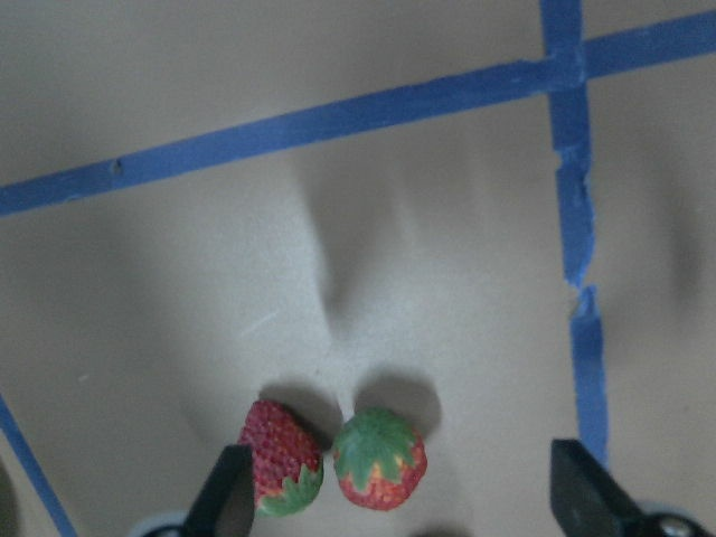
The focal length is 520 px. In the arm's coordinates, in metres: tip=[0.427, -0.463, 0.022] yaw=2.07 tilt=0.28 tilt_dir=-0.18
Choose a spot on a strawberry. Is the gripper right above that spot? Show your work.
Strawberry: pixel (286, 455)
Spot straight below the gripper: (404, 425)
Error right in the image: about -0.039 m
Error up in the image: about -0.008 m
Image right, in the arm's axes = (cos(yaw), sin(yaw)) = (cos(2.07), sin(2.07)) = (-0.479, 0.878)
Image up, in the arm's axes = (-sin(yaw), cos(yaw)) = (-0.878, -0.479)
Move = error right * image right + error up * image up = -0.039 * (-0.479, 0.878) + (-0.008) * (-0.878, -0.479) = (0.026, -0.030) m
New position = tip + move = (0.427, -0.463) + (0.026, -0.030) = (0.453, -0.493) m
Length of the move = sqrt(0.026^2 + (-0.030)^2) = 0.040 m
Lined up (within 0.02 m)? 0.040 >= 0.02, so no
